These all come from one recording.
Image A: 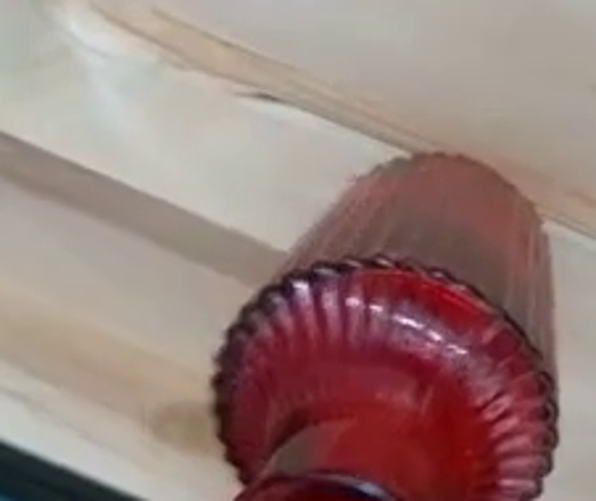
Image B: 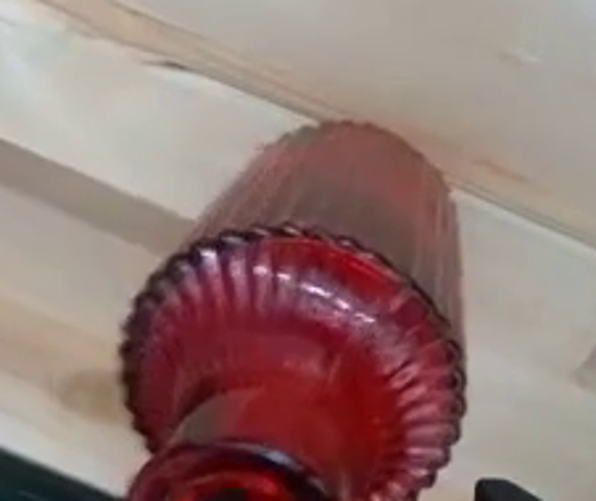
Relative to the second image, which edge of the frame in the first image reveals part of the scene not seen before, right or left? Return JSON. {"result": "left"}
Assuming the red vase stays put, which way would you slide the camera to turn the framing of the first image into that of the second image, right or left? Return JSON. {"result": "right"}
